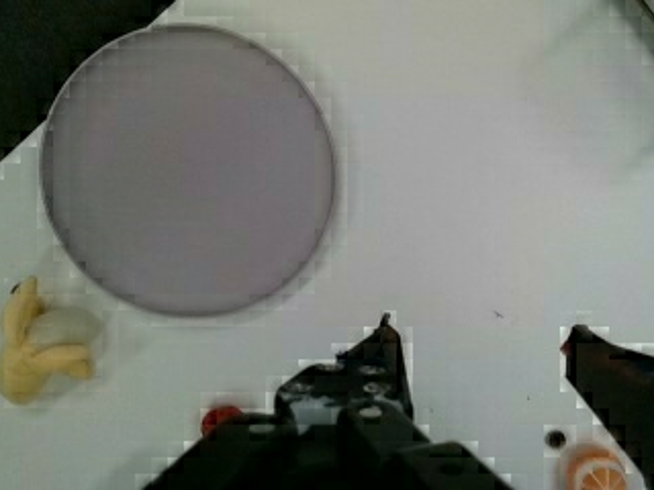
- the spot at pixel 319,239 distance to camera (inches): 21.8
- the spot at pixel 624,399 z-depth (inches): 5.8
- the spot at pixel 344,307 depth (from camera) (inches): 21.9
